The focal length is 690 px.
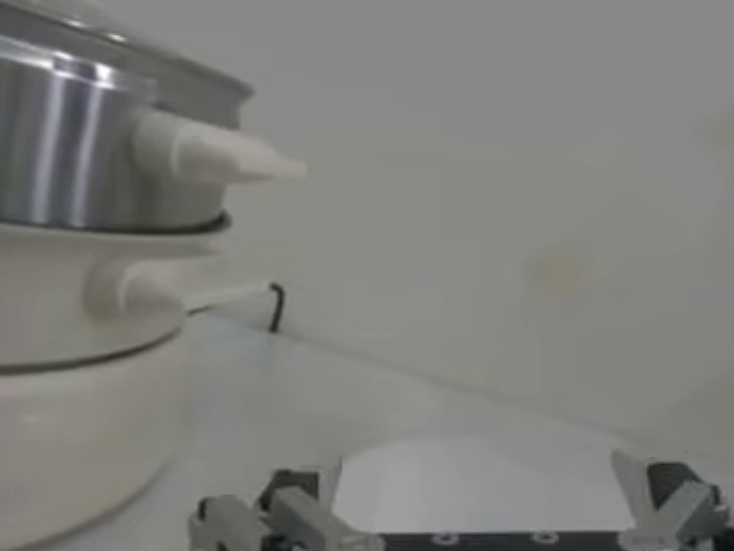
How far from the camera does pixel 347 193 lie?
2.227 ft

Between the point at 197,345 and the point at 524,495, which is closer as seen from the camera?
the point at 524,495

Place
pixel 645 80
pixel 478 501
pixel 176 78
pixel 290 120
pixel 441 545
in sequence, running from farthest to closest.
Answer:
1. pixel 290 120
2. pixel 645 80
3. pixel 478 501
4. pixel 176 78
5. pixel 441 545

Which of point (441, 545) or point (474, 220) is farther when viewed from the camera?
point (474, 220)

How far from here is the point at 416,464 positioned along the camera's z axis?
457 mm

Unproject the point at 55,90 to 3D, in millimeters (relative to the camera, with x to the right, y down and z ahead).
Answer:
(-106, -63, 255)

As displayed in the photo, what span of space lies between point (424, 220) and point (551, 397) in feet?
0.714

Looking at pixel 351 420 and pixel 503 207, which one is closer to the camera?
pixel 351 420

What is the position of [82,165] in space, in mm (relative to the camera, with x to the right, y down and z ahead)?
(-103, -40, 270)

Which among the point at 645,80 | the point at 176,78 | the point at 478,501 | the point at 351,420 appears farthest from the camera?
the point at 645,80

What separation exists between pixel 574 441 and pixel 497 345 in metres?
0.130

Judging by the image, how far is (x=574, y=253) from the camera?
25.40 inches

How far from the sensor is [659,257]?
24.76 inches

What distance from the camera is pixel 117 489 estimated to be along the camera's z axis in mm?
348

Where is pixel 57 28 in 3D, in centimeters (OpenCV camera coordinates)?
(-10.4, -8.4, 25.2)

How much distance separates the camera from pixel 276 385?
22.68 inches

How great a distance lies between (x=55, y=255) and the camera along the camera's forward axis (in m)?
0.274

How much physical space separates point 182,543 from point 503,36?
1.626ft

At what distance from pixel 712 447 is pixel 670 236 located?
0.219 metres

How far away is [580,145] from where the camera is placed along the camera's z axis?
2.054 ft

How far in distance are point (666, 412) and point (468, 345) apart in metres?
0.209

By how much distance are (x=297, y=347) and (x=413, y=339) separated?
115 mm

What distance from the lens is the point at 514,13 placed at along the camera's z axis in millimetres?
620
